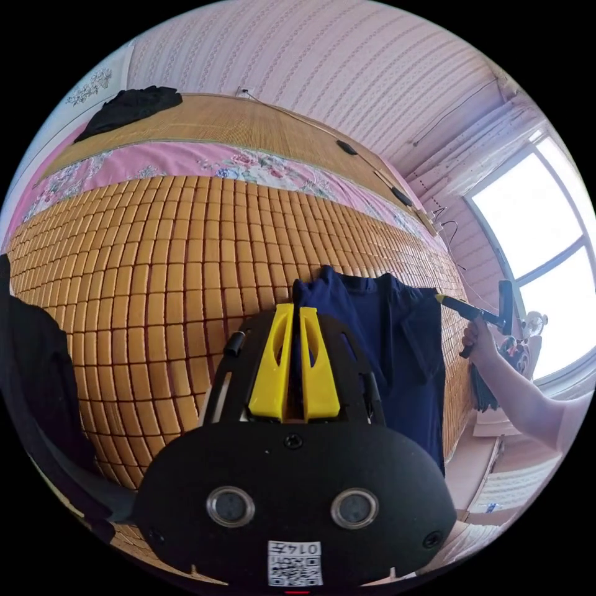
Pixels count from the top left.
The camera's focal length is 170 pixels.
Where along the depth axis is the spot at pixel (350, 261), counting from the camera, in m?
Around 0.367 m
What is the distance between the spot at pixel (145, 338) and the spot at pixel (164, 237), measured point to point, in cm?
Around 14.9 cm
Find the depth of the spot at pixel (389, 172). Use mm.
Around 1008 mm
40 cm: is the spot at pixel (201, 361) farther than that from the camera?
Nope
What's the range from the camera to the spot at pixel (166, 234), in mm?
Around 207 mm
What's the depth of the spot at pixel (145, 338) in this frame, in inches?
Around 6.1 in
